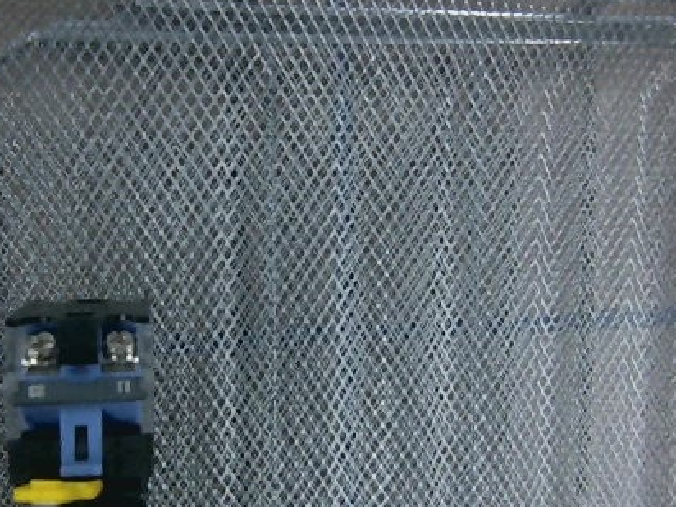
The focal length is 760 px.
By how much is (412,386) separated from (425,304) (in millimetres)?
34

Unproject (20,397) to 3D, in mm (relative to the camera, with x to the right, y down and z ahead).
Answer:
(-99, 45, 228)

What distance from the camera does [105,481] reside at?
0.740 feet

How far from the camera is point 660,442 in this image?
1.133 feet

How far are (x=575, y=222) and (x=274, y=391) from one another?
14.2 centimetres

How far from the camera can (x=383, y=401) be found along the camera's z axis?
1.015ft

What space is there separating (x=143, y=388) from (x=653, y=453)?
233 mm

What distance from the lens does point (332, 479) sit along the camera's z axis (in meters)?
0.303

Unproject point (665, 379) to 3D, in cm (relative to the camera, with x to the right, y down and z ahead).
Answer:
(14.2, 5.5, 34.4)

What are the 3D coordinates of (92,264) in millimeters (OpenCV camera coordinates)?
(-96, 4, 293)

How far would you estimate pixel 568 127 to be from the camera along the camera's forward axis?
1.039ft

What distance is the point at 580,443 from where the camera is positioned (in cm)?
33.7

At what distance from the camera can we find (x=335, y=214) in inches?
11.78

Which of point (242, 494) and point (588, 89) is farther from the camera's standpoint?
point (588, 89)

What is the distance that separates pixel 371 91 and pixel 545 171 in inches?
3.21

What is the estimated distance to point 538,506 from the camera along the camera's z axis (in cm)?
33.3

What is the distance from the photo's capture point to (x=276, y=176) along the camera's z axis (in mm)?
291

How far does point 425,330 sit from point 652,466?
0.124m

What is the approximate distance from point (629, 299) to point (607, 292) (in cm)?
1.1

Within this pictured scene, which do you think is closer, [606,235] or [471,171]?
[471,171]
